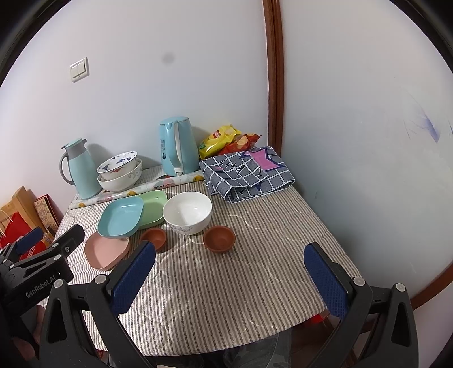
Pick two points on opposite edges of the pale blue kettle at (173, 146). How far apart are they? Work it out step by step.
True size ≈ 12.7 cm
Opposite edges: (160, 148), (196, 144)
Size in pixels = √((196 - 160)² + (148 - 144)²) = 36 px
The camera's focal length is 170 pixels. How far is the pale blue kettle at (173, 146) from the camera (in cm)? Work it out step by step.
Depth = focal length · true size / size in pixels = 170 · 12.7 / 36 = 60.0 cm
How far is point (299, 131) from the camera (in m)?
0.62
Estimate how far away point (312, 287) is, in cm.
29.2
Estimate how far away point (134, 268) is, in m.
0.08
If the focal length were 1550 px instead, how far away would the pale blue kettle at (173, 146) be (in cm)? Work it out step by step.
Depth = focal length · true size / size in pixels = 1550 · 12.7 / 36 = 546.8 cm
